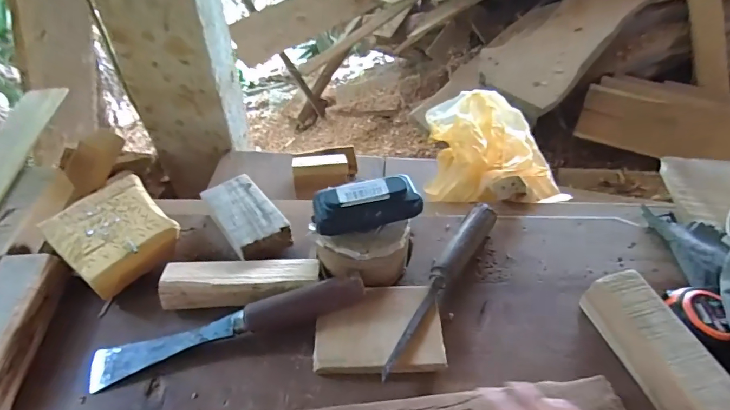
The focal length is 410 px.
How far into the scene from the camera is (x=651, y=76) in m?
1.873

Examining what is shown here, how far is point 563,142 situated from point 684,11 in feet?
2.632

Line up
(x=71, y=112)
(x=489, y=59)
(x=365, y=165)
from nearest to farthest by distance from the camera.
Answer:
(x=365, y=165) < (x=71, y=112) < (x=489, y=59)

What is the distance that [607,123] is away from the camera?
62.48 inches

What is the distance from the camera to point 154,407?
372 millimetres

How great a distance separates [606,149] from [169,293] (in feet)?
5.938

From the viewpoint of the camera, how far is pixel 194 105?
2.303 feet

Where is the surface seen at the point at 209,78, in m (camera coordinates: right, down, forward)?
(-0.248, -0.202, 0.659)

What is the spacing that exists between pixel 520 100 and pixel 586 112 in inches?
13.08

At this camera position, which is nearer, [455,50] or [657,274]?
[657,274]

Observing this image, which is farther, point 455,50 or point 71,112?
point 455,50

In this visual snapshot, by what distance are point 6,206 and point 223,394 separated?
0.357 m

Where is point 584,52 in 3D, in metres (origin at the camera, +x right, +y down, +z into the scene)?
(0.865, -0.600, 1.629)

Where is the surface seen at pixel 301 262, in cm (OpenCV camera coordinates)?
(-6.9, 6.2, 44.7)

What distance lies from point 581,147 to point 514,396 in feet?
5.753

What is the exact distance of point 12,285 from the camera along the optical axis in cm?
41.4

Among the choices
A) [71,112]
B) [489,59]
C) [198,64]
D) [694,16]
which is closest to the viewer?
[198,64]

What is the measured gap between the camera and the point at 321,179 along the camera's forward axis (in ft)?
2.078

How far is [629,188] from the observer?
4.853 ft

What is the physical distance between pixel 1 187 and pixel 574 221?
70.1cm

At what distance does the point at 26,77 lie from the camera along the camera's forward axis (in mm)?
695

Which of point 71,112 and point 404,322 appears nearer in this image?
point 404,322

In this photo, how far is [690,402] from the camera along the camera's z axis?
33.1 cm
